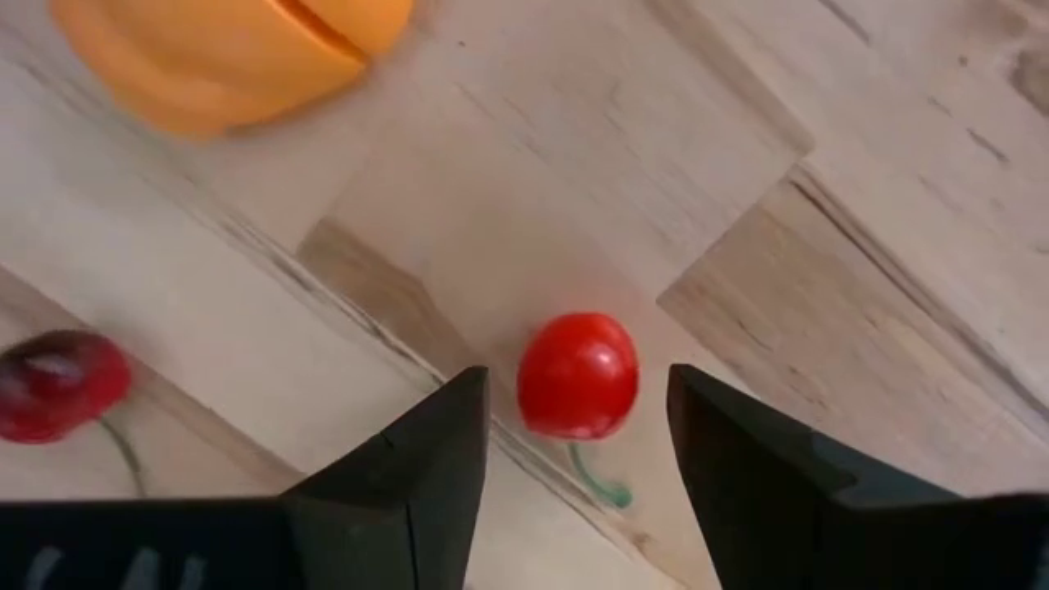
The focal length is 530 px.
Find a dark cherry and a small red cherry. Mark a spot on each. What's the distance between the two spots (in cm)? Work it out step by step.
Dark cherry: at (59, 385), depth: about 10.1 cm
Small red cherry: at (577, 376), depth: about 10.0 cm
Offset in the image plane: about 9.9 cm
Depth offset = 10.1 - 10.0 = 0.1 cm
Straight-line distance = sqrt(offset in the image plane^2 + depth offset^2) = sqrt(9.9^2 + 0.1^2) = 9.9 cm
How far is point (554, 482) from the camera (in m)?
0.125
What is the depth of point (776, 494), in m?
0.067
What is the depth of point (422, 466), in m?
0.065
